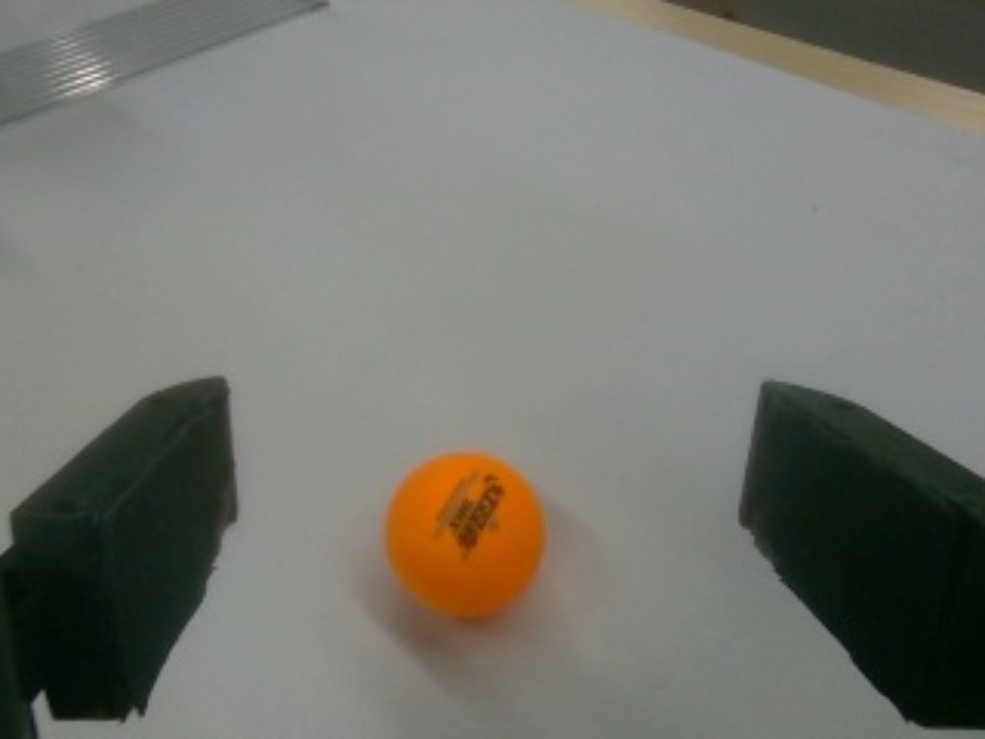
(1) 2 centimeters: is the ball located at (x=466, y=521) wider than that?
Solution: Yes.
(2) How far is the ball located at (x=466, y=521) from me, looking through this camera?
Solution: Approx. 153 millimeters.
